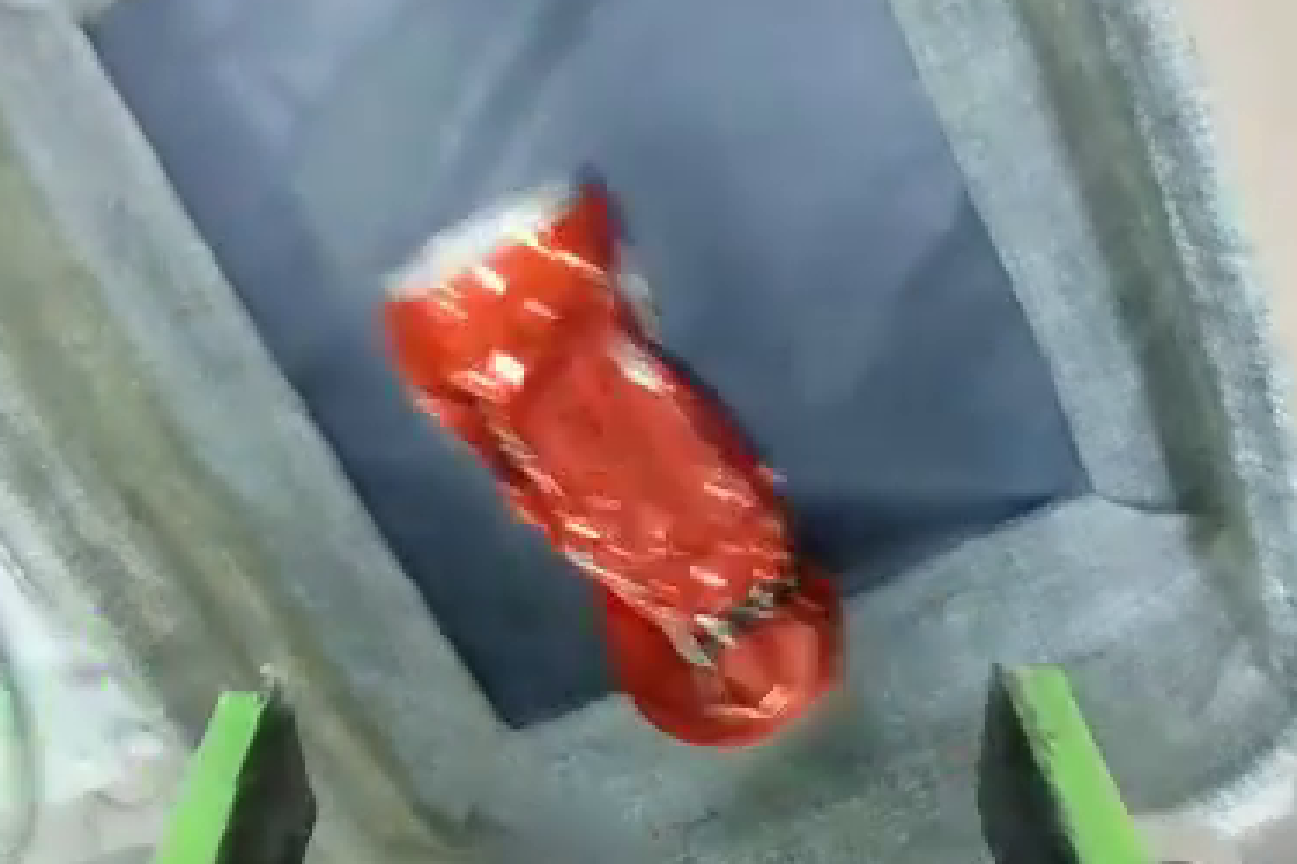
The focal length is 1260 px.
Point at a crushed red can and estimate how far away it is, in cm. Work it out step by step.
Location: (518, 331)
Edge pixels: (536, 526), (727, 413)
Size in the image = √((727 - 536)² + (526 - 413)²) = 222 px
Actual size ≈ 4.4 cm
Distance = focal length × actual size / size in the image = 1260 × 4.4 / 222 = 25.0 cm
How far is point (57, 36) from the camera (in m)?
0.26
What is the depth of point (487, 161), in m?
0.27
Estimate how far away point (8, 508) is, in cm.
21.6
